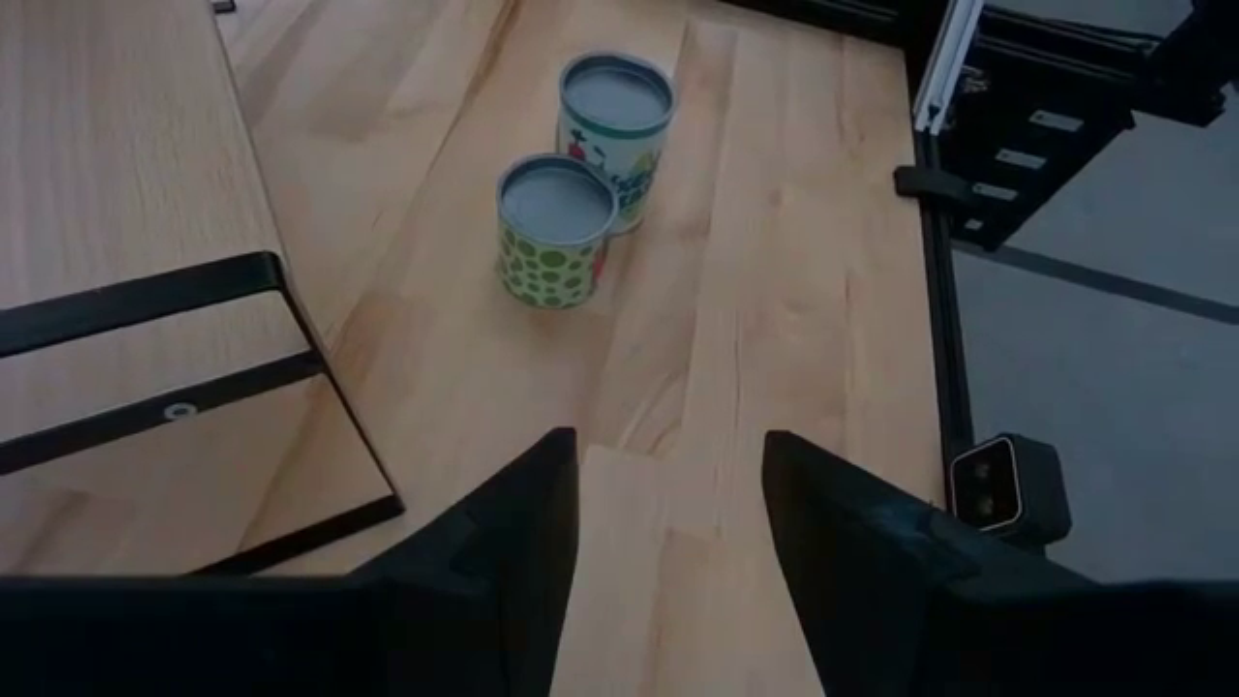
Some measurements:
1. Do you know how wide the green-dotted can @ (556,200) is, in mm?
54 mm
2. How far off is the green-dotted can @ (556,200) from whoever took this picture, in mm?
332 mm
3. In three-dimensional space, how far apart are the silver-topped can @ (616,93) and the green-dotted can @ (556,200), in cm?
6.9 cm
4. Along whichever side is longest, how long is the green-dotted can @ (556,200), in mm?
82 mm
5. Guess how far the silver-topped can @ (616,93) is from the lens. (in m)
0.341 m
